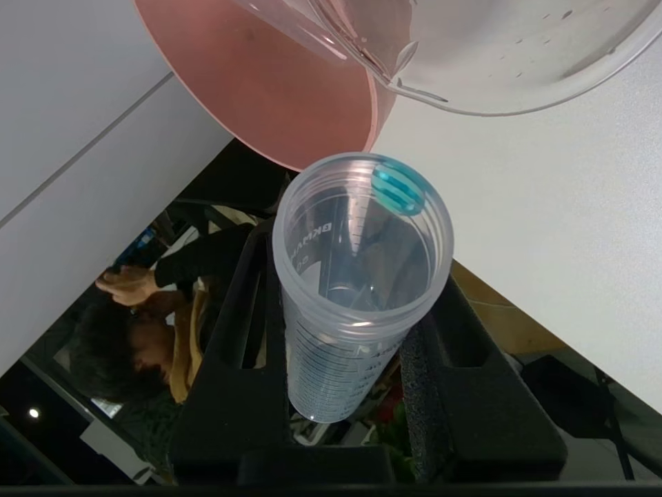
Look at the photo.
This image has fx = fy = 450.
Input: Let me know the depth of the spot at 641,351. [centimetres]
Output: ~32.5 centimetres
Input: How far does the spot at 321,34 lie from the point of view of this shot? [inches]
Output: ~8.4 inches
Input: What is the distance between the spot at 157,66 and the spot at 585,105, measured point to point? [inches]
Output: ~13.2 inches
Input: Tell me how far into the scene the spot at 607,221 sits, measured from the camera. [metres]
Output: ~0.253 metres
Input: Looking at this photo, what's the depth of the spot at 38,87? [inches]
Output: ~11.1 inches
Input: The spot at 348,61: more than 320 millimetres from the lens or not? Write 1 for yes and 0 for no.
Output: 0
